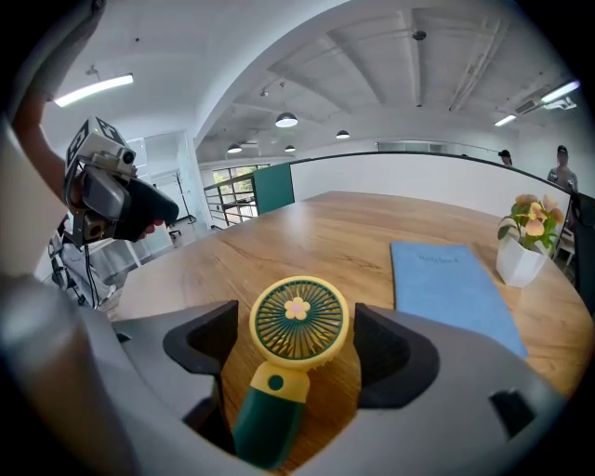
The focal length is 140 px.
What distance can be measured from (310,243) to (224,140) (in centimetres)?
664.7

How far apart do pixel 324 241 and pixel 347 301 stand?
152 mm

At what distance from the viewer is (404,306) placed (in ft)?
0.39

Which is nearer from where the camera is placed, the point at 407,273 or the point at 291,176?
the point at 407,273

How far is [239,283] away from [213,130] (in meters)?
6.50

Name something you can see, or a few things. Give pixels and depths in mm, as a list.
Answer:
- fan [297,324]: 109 mm

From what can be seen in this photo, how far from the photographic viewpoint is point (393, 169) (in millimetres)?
602

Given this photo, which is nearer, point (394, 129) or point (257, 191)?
point (257, 191)

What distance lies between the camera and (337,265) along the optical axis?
21.1cm

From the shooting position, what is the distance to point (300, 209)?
20.87 inches

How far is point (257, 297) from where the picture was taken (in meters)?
0.17

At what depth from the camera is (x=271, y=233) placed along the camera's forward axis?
0.35 metres

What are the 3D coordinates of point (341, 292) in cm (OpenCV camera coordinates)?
(5.2, 7.0, 16.2)

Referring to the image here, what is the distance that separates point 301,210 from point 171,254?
439 millimetres

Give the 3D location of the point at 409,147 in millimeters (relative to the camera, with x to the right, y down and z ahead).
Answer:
(4827, -3870, 4616)

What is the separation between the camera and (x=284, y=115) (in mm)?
2579

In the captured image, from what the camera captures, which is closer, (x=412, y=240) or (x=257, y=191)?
(x=412, y=240)

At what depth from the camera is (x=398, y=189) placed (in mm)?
627
